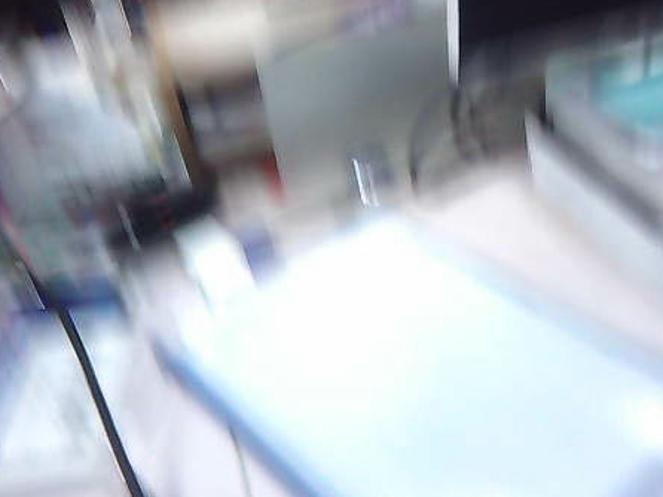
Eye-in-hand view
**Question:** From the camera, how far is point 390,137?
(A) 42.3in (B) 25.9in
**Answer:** B

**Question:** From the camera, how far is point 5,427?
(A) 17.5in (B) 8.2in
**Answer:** A

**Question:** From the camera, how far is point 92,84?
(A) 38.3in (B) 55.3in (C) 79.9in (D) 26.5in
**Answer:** D

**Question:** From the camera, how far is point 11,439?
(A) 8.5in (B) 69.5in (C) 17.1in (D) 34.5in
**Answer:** C

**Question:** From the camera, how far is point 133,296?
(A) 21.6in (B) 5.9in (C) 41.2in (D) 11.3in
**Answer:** A

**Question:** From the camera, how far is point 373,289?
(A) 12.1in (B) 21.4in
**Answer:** B

